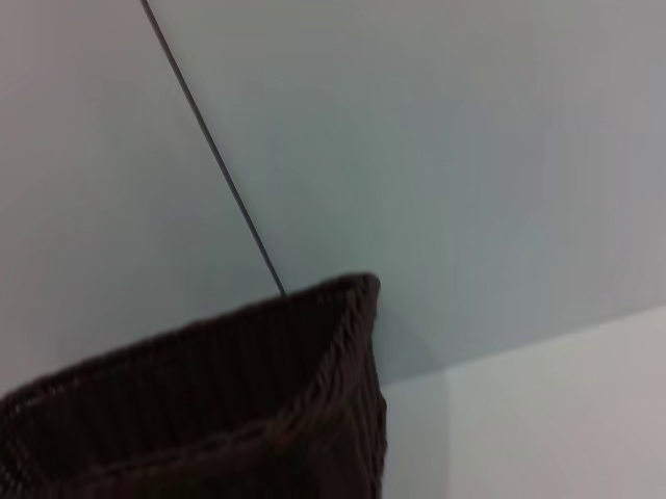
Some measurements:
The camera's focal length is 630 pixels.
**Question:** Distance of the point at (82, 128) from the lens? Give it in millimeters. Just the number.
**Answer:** 422

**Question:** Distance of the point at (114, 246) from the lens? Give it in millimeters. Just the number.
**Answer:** 459

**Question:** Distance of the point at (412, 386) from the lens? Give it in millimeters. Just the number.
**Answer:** 463

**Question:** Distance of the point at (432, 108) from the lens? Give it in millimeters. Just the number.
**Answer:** 389

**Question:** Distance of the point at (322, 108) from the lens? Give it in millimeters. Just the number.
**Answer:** 399

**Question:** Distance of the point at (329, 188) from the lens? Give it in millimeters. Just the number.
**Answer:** 418

